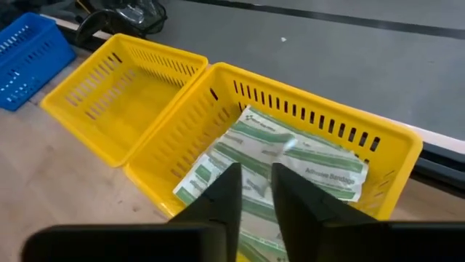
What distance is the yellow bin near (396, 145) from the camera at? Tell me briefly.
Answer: Looks like 13.2 centimeters.
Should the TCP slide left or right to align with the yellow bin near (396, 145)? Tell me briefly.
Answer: Right for the yellow bin near (396, 145).
